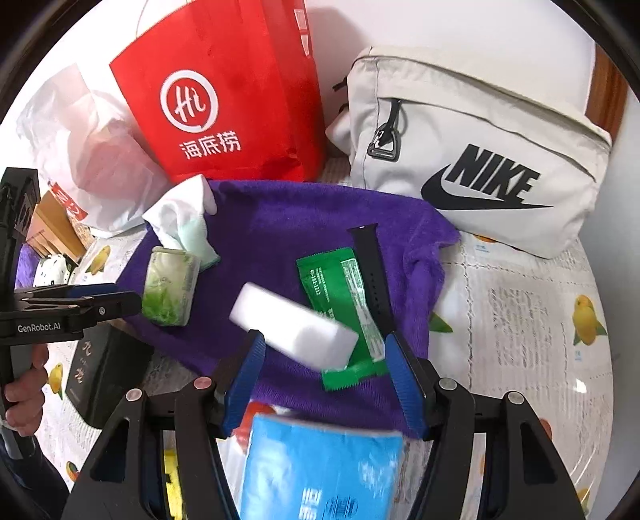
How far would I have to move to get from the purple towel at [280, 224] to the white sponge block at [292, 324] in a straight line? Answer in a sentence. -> The estimated distance from the white sponge block at [292, 324] to the purple towel at [280, 224] is 15.8 centimeters.
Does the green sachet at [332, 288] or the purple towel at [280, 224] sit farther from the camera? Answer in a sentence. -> Given the green sachet at [332, 288] and the purple towel at [280, 224], the farther one from the lens is the purple towel.
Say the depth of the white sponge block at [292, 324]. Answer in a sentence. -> The white sponge block at [292, 324] sits 14.6 centimeters from the camera.
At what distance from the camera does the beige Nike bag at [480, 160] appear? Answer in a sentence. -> The photo places the beige Nike bag at [480, 160] at a depth of 17.3 centimeters.
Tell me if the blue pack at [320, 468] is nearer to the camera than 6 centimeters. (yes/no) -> No.
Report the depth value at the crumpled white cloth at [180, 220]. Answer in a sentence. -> From the viewpoint of this photo, the crumpled white cloth at [180, 220] is 23.7 centimeters away.
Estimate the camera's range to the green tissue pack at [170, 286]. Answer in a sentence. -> The estimated depth of the green tissue pack at [170, 286] from the camera is 20.5 centimeters.
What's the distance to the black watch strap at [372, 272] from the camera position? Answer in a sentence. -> From where the picture was taken, the black watch strap at [372, 272] is about 22.5 centimeters away.
